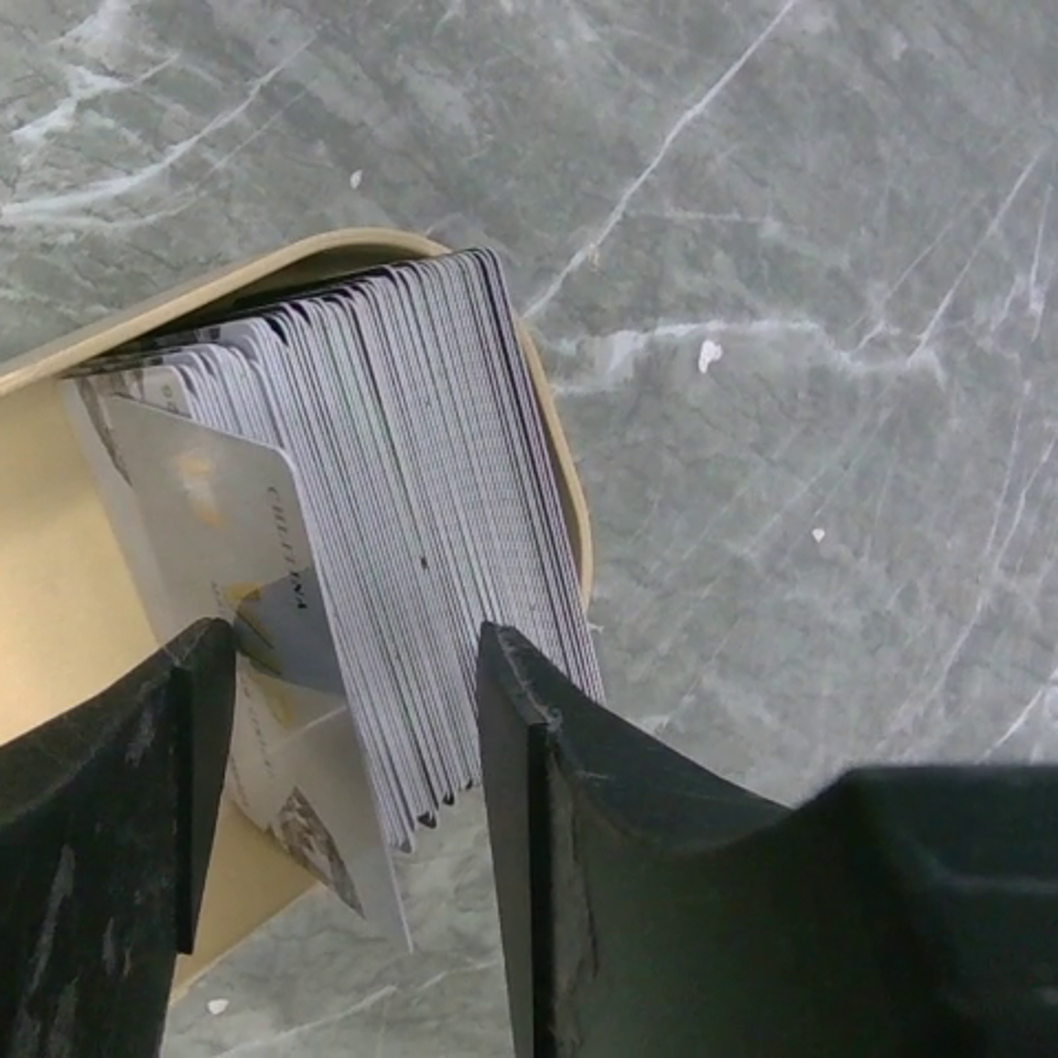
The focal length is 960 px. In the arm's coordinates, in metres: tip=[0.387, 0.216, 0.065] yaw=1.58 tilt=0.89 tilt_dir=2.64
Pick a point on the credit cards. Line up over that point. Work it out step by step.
Credit cards: pixel (411, 488)
Where the gripper would land: (355, 644)
Gap right in the image: about 0.007 m
Gap up in the image: about 0.024 m
Image right, in the arm's axes = (cos(yaw), sin(yaw)) = (cos(1.58), sin(1.58)) = (-0.009, 1.000)
Image up, in the arm's axes = (-sin(yaw), cos(yaw)) = (-1.000, -0.009)
Move = gap right * image right + gap up * image up = 0.007 * (-0.009, 1.000) + 0.024 * (-1.000, -0.009) = (-0.024, 0.007) m
Goal = tip + move = (0.387, 0.216) + (-0.024, 0.007) = (0.363, 0.223) m
Distance to move = sqrt((-0.024)^2 + 0.007^2) = 0.025 m
Lined up already (within 0.02 m)? 0.025 >= 0.02, so no
